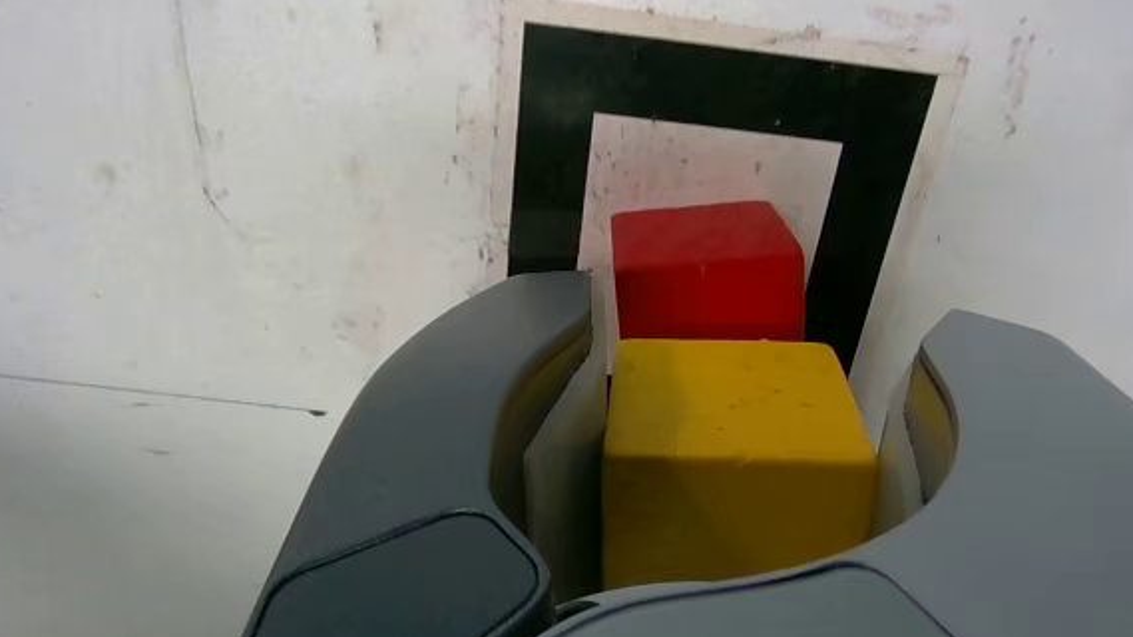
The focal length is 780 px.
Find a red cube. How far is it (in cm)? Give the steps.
Pixel: (703, 271)
Opposite edges: (614, 271), (805, 271)
Size in the image = 805 - 614 = 191 px
Real size ≈ 4.0 cm
Distance = focal length × real size / size in the image = 780 × 4.0 / 191 = 16.3 cm
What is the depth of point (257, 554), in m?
0.251
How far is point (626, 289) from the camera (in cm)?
16.4
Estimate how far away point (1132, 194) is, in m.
0.192
